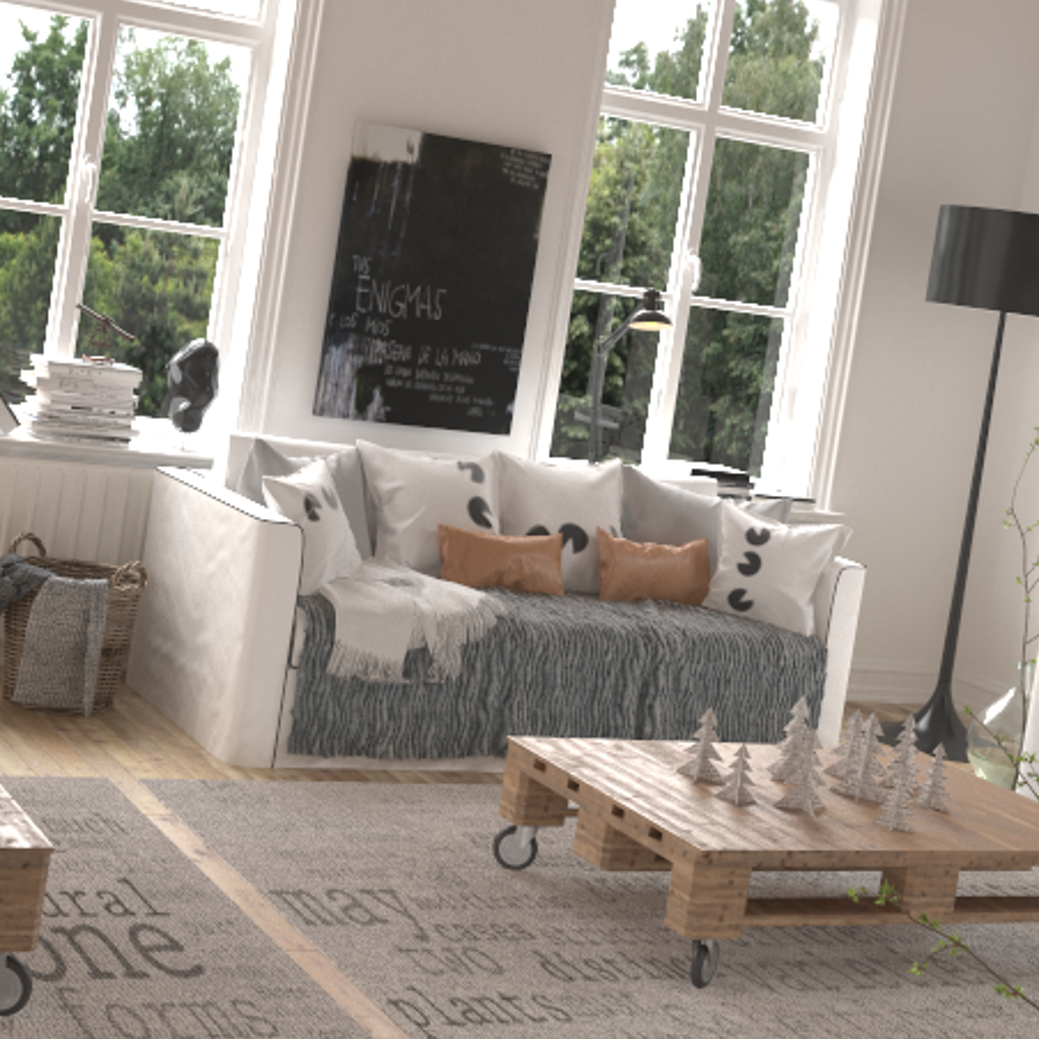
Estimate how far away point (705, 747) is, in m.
4.461
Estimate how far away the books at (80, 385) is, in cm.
601.5
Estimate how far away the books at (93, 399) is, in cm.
601.8
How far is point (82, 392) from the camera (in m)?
6.018
